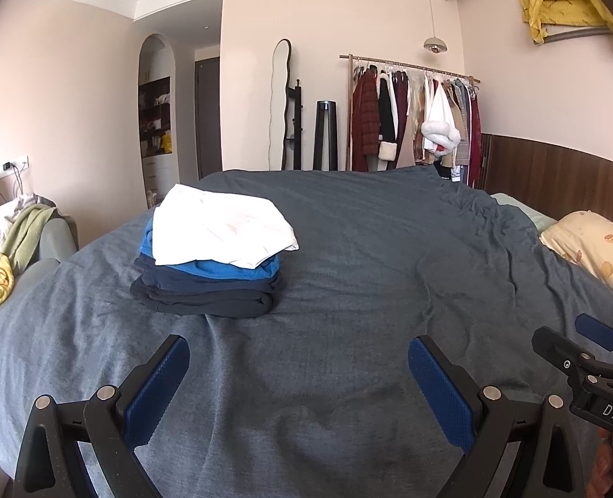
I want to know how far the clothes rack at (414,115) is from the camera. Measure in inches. 56.4 inches.
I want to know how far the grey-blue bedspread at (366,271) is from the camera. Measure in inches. 20.9 inches.
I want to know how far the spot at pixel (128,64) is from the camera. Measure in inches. 63.3 inches.
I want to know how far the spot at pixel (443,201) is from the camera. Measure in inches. 43.4 inches.
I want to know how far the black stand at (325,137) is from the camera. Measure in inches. 72.5 inches.
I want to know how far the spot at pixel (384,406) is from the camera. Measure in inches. 9.1 inches.
